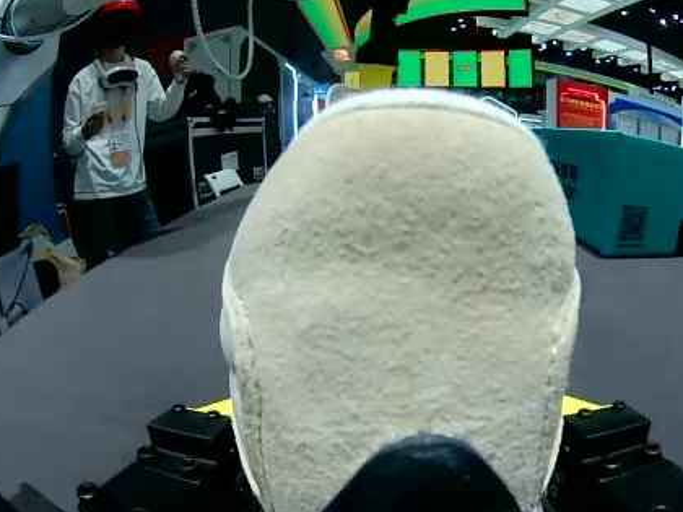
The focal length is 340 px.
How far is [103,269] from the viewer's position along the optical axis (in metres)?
0.361

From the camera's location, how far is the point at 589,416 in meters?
0.064

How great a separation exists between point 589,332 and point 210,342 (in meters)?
0.251

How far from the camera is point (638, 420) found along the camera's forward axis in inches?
2.10

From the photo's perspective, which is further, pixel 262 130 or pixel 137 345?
pixel 262 130

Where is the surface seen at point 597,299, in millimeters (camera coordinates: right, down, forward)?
(199, 34, 215)

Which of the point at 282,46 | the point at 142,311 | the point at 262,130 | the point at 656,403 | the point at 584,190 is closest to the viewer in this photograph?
the point at 656,403

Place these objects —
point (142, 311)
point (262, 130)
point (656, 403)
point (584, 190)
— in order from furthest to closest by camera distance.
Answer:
point (262, 130), point (584, 190), point (142, 311), point (656, 403)

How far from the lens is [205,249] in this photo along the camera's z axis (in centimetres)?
39.8

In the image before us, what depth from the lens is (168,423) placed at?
0.240 feet

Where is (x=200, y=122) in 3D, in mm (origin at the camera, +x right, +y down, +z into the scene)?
(-900, -818, 1912)

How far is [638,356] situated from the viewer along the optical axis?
0.144 m

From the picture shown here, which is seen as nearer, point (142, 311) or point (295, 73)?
point (142, 311)

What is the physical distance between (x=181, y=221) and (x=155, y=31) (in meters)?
5.318

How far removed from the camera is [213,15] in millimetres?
4220

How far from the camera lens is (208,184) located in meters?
1.974

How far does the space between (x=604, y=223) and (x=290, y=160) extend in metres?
0.371

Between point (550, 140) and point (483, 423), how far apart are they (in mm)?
482

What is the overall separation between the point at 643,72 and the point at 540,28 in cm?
257.8

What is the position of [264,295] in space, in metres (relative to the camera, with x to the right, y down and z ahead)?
(-0.015, 0.007, 0.063)

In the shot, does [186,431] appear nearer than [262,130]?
Yes

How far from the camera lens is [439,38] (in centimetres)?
622.0

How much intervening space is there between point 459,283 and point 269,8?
6.475 m
